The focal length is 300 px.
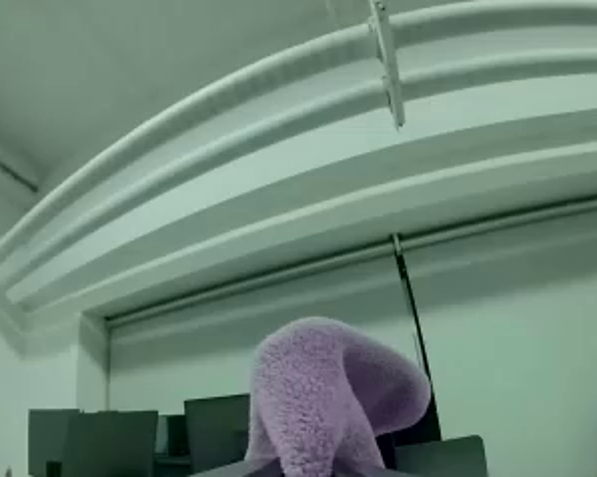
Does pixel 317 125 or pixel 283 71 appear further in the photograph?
pixel 317 125

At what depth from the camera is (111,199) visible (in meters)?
1.286

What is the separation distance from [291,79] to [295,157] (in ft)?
1.319

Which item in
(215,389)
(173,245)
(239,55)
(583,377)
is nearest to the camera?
(583,377)

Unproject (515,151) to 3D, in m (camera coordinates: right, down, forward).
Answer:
(0.864, -0.388, 1.084)

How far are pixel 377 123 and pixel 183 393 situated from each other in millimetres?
1524

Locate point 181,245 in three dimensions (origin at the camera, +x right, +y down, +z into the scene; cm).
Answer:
(-60.0, 2.3, 152.0)

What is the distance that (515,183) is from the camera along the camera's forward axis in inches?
39.88

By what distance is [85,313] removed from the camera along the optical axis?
1.631 m

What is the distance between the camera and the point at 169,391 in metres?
1.376

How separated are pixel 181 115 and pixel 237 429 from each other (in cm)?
99.1

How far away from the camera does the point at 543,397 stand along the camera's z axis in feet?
2.639

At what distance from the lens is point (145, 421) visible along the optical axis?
33.09 inches

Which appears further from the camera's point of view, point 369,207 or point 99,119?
point 99,119

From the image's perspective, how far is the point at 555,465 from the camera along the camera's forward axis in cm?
66.7

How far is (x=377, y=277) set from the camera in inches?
50.04

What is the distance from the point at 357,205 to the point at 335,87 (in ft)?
1.457

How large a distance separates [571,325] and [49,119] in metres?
3.735

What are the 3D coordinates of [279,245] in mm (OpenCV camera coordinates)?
(-79, 28, 1274)

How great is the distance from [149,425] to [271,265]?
84.5 cm

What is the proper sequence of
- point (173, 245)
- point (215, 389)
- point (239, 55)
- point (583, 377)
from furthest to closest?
point (239, 55), point (173, 245), point (215, 389), point (583, 377)

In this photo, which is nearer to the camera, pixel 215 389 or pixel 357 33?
pixel 357 33

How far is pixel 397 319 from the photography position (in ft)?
3.781
